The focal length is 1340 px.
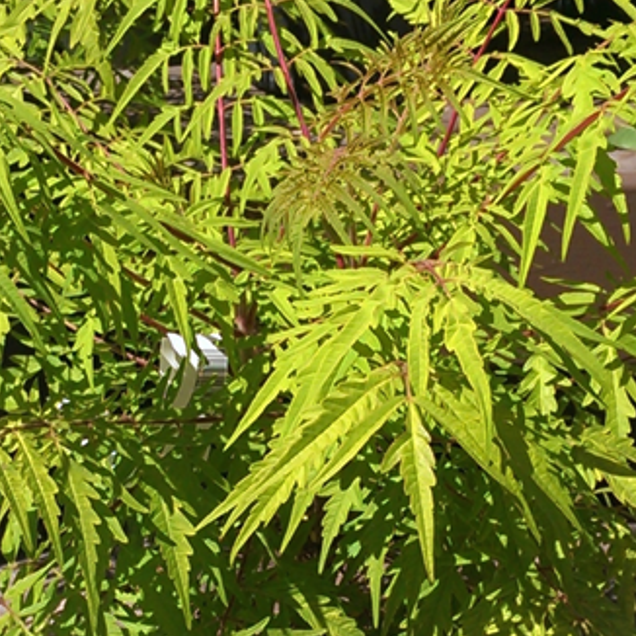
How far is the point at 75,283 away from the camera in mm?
1139

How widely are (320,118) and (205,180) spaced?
133 millimetres

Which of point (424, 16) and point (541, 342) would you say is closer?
point (541, 342)

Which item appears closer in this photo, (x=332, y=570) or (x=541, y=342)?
(x=541, y=342)

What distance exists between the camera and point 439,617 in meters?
1.10

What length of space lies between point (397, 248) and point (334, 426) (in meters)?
0.32

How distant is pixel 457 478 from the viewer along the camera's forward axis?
3.60 ft

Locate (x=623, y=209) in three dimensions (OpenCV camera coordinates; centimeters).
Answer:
(25, -9, 111)

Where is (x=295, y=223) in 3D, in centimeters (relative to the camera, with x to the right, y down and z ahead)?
(-2, -7, 95)

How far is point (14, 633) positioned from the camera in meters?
1.13

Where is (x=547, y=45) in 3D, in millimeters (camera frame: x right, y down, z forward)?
(484, -573, 2885)

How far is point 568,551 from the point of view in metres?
1.10

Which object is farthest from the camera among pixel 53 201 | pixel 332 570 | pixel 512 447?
pixel 332 570

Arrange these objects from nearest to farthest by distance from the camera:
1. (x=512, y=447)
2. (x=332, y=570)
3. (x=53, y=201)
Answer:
(x=512, y=447)
(x=53, y=201)
(x=332, y=570)

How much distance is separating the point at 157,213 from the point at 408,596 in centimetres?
37

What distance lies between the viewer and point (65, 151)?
1.07 m

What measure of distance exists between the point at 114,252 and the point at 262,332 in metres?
0.17

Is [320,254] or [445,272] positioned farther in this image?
[320,254]

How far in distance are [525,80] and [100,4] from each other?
45cm

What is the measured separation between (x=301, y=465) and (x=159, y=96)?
2.42ft

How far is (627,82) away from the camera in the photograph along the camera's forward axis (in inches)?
42.9

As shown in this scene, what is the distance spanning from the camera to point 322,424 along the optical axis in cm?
80

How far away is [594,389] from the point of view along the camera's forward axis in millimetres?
1072
